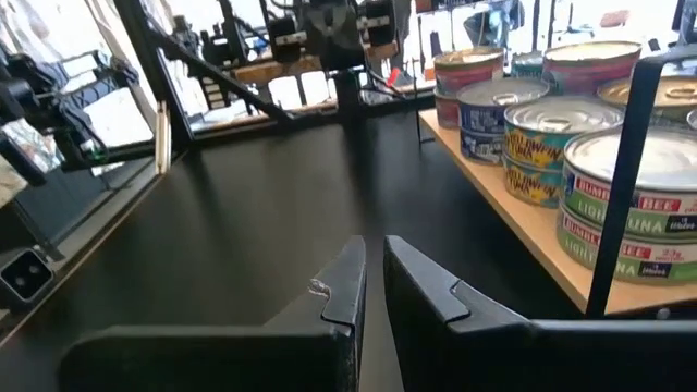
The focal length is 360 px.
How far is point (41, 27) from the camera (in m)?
2.642
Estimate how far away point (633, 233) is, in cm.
18.2
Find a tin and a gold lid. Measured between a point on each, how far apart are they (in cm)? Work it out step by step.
Tin: pixel (471, 65), depth ≈ 40.5 cm
Gold lid: pixel (676, 93), depth ≈ 27.4 cm
Difference across the image ≈ 13.3 cm
Depth difference = 40.5 - 27.4 = 13.1 cm
Total distance = √(difference across the image² + depth difference²) = √(13.3² + 13.1²) = 18.7 cm
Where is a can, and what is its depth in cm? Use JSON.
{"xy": [550, 119], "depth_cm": 27.2}
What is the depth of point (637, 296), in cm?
18.8
